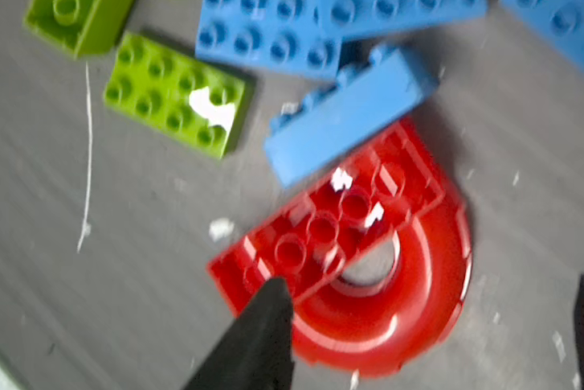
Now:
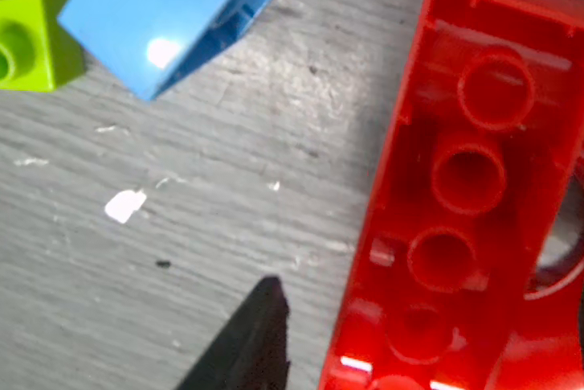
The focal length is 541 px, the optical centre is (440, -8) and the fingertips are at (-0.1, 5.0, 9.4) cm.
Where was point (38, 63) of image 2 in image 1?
[220, 144]
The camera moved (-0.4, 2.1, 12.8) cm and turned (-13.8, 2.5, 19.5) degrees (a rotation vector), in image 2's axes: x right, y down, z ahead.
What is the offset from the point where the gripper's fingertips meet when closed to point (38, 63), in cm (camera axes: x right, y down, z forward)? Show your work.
Match in image 1: (220, 144)
Lens distortion: small
With the camera's turn undone = (220, 144) rotated by (13.8, -2.5, -19.5) degrees = (245, 79)
Disparity in x = 245 - 38 = 207 px
Pixels from centre = 245 - 440 = -195 px
Depth = (focal length × move right - pixels from centre × move ahead) / disparity = (541 × (-0.4) - (-195) × 12.8) / 207 = (-216.4 - (-2496)) / 207 = 2279.6 / 207 = 11.0 cm
Right of the camera ≈ -8.1 cm
Down from the camera ≈ 1.3 cm
From the fingertips = (right, down, depth) - fingertips = (-8.1, 1.3, 11.0) - (-0.1, 5.0, 9.4) = (-8.0, -3.7, 1.6) cm
Would closing now pinch that exact spot? no
